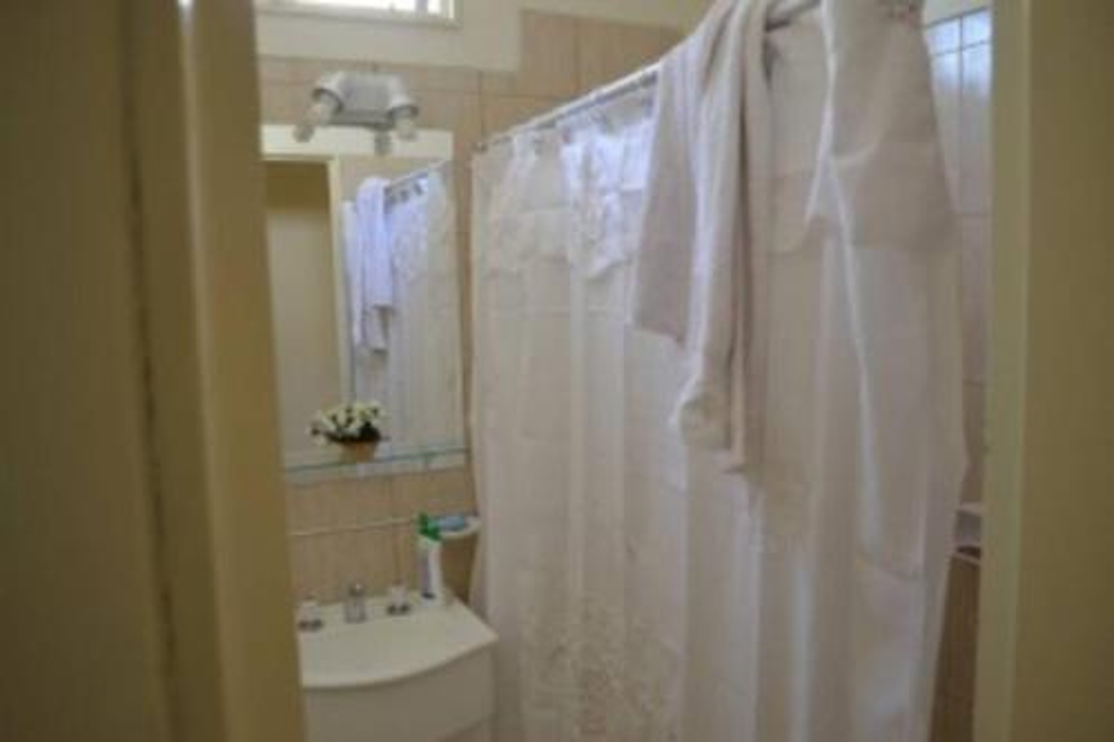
The estimated depth of pixel (79,36) from the camera is 0.85 m.
The toiletry bottle at (431,562) lies at roughly 2.24 m from the camera.
By my estimate, the flower arrangement at (348,424) is 2.21 m from the camera.
